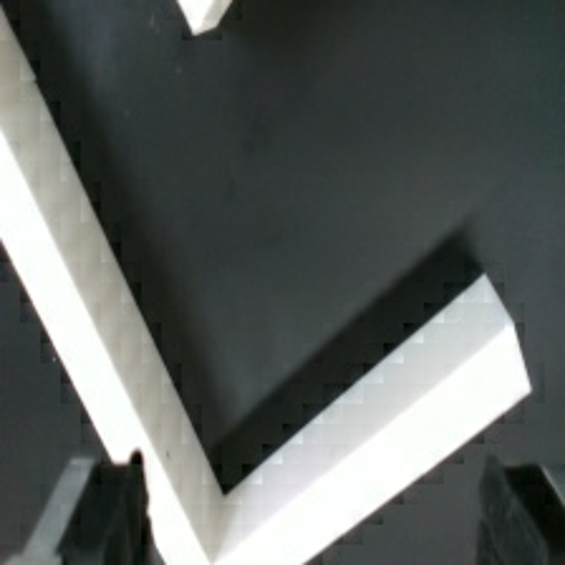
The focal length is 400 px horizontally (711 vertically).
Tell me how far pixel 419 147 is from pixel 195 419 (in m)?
0.14

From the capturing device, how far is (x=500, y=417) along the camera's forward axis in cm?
20.2

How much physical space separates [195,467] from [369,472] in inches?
3.50

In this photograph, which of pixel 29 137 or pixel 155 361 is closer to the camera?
pixel 29 137

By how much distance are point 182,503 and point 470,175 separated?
0.517 ft

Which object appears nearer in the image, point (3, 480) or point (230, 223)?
point (230, 223)

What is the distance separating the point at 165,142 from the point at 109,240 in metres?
0.04

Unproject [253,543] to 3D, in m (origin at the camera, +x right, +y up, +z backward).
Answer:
(-0.016, -0.072, -0.193)

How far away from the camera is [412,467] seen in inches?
6.99

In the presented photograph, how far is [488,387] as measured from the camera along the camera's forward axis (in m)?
0.17

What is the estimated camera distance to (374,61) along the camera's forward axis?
16.9 cm

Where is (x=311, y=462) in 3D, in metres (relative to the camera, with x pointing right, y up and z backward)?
(0.012, -0.050, -0.192)

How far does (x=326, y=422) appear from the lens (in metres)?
0.20

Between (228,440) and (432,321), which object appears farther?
(228,440)

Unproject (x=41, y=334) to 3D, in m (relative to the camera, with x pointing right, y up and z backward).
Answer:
(-0.127, -0.016, -0.208)

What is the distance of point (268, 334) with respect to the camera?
0.20 metres

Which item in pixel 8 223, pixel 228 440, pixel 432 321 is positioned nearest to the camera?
pixel 8 223

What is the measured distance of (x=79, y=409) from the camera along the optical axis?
0.710ft

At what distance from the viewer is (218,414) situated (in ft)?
0.69

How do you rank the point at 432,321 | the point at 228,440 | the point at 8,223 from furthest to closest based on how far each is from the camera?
1. the point at 228,440
2. the point at 432,321
3. the point at 8,223

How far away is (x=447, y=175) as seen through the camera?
17.7cm

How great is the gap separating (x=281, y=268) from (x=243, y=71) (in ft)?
0.18

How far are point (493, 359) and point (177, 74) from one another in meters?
0.15
